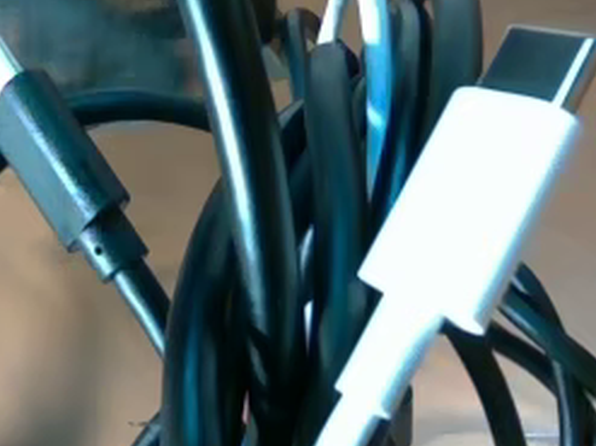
Operator: Please verify whether the lens is less than 40 centimetres from the point at [44, 411]. (Y/N)
Robot: N.
Operator: Guess how far the point at [314, 213] is from the lens. Report lengths in cm. Use a full sentence.
Robot: The picture puts the point at [314, 213] at a depth of 9.0 centimetres.
Operator: Which sits closer to the camera, the point at [491, 128] or the point at [148, 406], in this frame? Use a full sentence.
Robot: Of the point at [148, 406] and the point at [491, 128], the one nearer the lens is the point at [491, 128].
Operator: Distance from camera: which is greater, the point at [568, 63] or the point at [565, 239]? Use a full sentence.
Robot: Of the point at [568, 63] and the point at [565, 239], the camera is farther from the point at [565, 239].
Operator: How far does the camera sit from the point at [13, 201], in cm? Use a full sentence.
Robot: The camera sees the point at [13, 201] at a depth of 60.8 centimetres.
Operator: If I drew a straight line from the point at [491, 128] to the point at [314, 213], how long would it be, in cm? Use a full sentence.
Robot: The segment joining the point at [491, 128] and the point at [314, 213] has a length of 2.2 centimetres.
